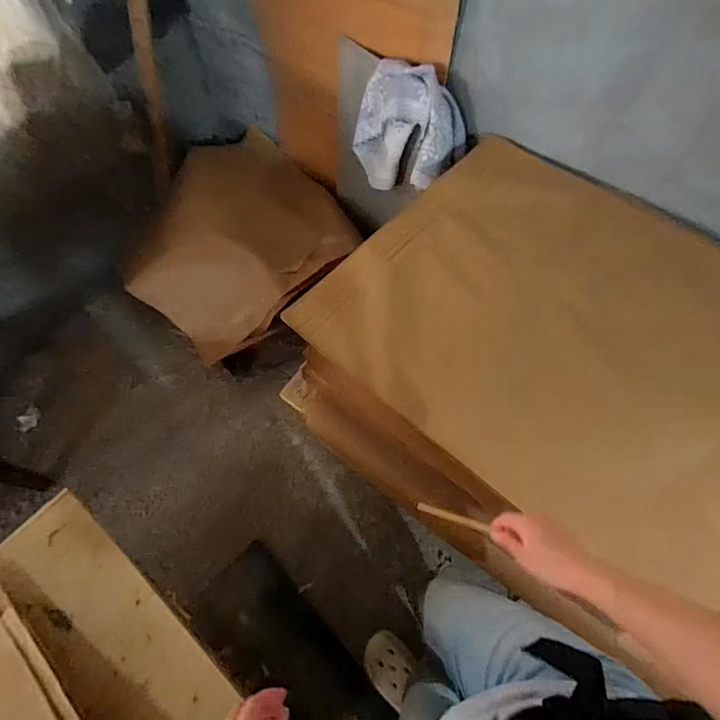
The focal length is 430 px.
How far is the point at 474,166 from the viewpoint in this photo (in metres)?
0.968

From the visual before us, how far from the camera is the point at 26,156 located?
1212 mm

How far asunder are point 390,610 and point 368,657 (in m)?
0.137

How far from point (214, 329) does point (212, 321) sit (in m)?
0.026

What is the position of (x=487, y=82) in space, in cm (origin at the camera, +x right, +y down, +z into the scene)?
(28.8, -62.4, 96.3)

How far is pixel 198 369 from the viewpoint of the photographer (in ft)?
4.900

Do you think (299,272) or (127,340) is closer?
(299,272)

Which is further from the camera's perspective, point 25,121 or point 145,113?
point 145,113

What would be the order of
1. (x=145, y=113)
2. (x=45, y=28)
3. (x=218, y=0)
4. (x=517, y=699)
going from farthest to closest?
(x=145, y=113) > (x=218, y=0) > (x=45, y=28) > (x=517, y=699)

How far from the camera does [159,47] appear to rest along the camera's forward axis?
134.3cm

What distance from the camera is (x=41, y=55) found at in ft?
3.655

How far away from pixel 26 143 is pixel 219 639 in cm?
143.7

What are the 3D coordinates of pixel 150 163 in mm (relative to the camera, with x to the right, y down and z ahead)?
(-747, -702, 1545)

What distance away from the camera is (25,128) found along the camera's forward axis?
117.2cm

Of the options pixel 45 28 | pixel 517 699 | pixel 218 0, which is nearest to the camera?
pixel 517 699

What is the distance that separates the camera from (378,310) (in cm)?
88.5

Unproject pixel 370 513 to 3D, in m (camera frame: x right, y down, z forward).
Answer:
(0.031, 0.469, 1.317)

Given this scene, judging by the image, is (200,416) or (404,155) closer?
(404,155)

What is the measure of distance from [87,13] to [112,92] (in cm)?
20.1

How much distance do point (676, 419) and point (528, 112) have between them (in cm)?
71.9

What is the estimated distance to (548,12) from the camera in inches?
32.30

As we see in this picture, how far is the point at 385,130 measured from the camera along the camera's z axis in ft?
3.611

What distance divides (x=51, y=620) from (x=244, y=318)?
0.934m
